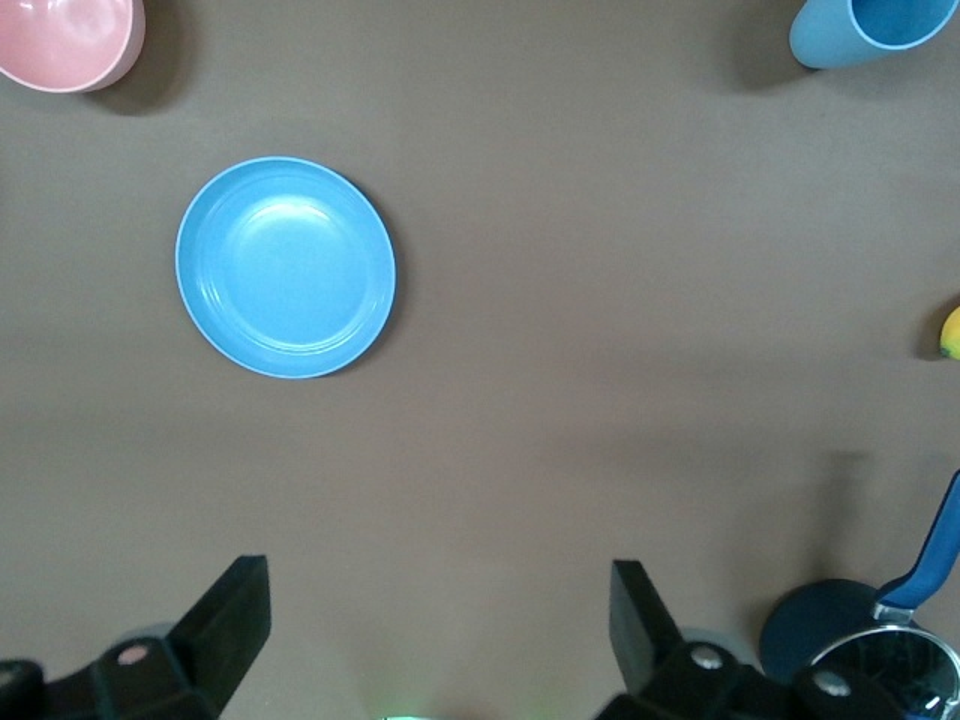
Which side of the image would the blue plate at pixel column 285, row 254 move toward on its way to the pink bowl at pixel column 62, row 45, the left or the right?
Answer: left
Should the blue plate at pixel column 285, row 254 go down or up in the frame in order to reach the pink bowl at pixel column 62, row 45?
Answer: up
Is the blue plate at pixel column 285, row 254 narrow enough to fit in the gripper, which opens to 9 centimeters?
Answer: no
